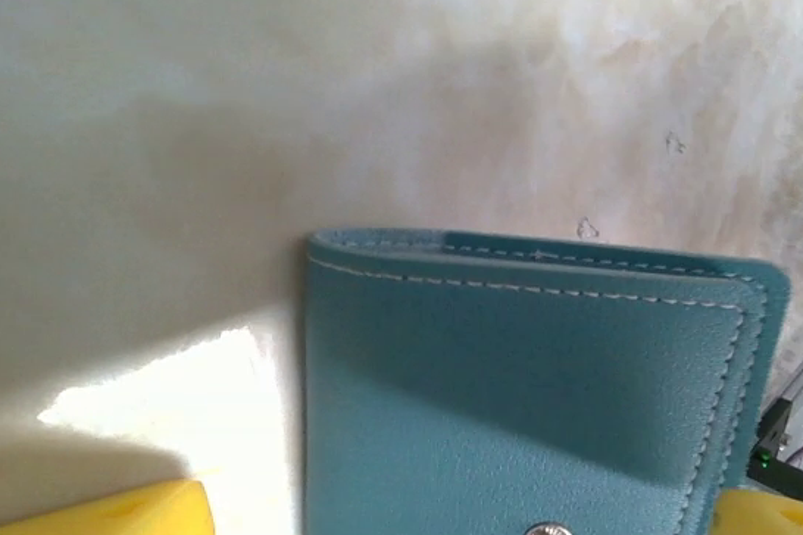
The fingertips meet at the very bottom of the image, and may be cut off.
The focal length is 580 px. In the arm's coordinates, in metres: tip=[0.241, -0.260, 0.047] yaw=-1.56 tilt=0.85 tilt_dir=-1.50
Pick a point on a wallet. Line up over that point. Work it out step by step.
Wallet: pixel (533, 409)
Spot straight below the gripper: (417, 486)
Gap right in the picture ≈ 0.014 m
Gap up in the picture ≈ 0.015 m
Picture right, in the arm's axes = (cos(yaw), sin(yaw)) = (cos(-1.56), sin(-1.56)) = (0.011, -1.000)
Picture up, in the arm's axes = (-sin(yaw), cos(yaw)) = (1.000, 0.011)
Move = gap right × picture right + gap up × picture up = 0.014 × (0.011, -1.000) + 0.015 × (1.000, 0.011) = (0.015, -0.014) m
New position = tip + move = (0.241, -0.260) + (0.015, -0.014) = (0.256, -0.274) m
Distance to move = √(0.015² + (-0.014)²) = 0.021 m
Lined up already (within 0.02 m)? 0.021 ≥ 0.02, so no
